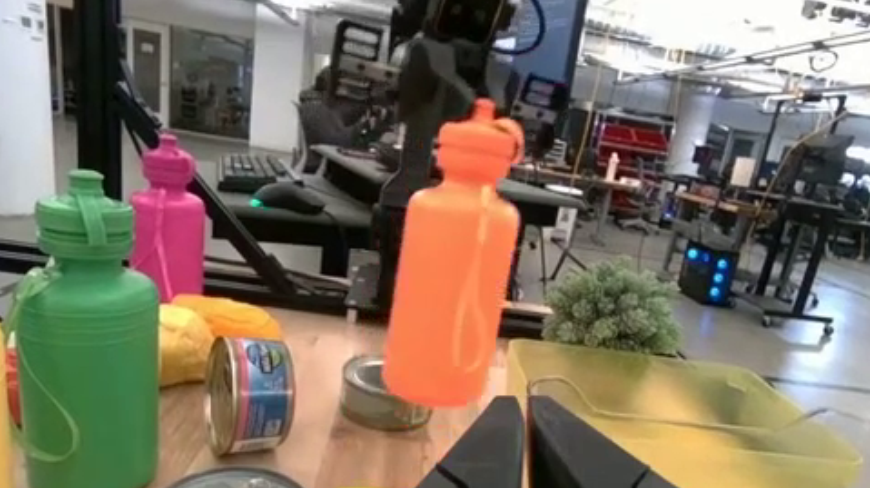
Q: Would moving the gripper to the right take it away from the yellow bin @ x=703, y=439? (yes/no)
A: No.
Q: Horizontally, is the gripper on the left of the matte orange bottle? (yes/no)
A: No.
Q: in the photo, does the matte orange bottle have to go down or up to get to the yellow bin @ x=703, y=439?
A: Down.
